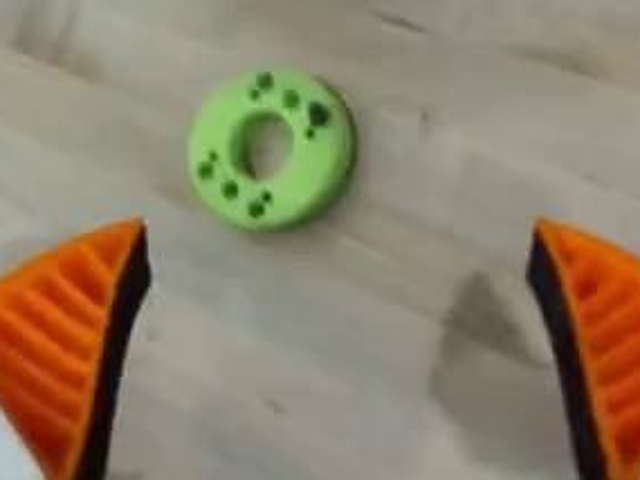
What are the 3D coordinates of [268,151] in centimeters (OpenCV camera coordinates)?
(-2.7, -4.7, 43.4)

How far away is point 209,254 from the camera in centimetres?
44.2

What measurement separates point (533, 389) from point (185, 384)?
18.0cm

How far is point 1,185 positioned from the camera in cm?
49.1

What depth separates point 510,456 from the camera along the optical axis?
0.384 m

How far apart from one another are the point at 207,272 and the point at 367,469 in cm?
13.0

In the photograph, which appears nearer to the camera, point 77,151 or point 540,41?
point 540,41

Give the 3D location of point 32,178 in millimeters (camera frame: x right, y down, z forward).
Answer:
(-169, -37, 484)

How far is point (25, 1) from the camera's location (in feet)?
1.623

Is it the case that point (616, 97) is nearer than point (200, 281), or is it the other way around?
point (616, 97)

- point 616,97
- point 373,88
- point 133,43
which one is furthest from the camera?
point 133,43

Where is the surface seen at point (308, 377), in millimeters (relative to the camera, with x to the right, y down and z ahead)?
(-6, 69, 418)

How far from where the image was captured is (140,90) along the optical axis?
0.463 metres

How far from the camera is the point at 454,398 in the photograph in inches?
15.49

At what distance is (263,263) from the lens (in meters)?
0.430

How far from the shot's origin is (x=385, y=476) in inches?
15.86

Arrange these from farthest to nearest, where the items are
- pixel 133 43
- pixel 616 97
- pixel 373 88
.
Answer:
1. pixel 133 43
2. pixel 373 88
3. pixel 616 97

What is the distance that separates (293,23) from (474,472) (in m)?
0.243

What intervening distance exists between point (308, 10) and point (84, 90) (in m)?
0.144

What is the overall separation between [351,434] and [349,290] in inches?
2.75

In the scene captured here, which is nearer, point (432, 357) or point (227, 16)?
point (432, 357)

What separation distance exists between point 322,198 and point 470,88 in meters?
0.091

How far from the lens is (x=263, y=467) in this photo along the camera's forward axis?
42.3 cm
